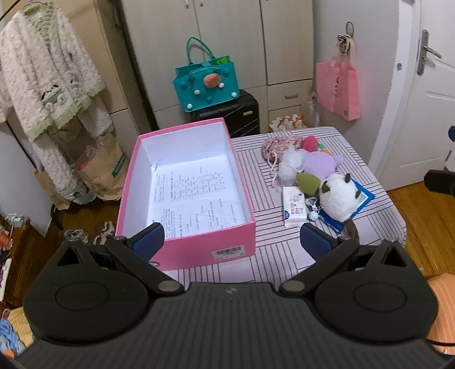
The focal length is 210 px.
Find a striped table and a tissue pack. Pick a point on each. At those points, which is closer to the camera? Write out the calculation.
Striped table: at (284, 255), depth ≈ 33.9 cm
Tissue pack: at (294, 210), depth ≈ 38.0 cm
Depths: 33.9 < 38.0
Closer: striped table
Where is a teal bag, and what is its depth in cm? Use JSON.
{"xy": [206, 82], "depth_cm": 90.6}
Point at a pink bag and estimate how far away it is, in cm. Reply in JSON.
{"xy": [337, 88], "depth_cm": 94.9}
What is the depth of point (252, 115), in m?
1.095
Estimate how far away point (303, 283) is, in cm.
6.1
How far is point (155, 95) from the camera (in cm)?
108.8
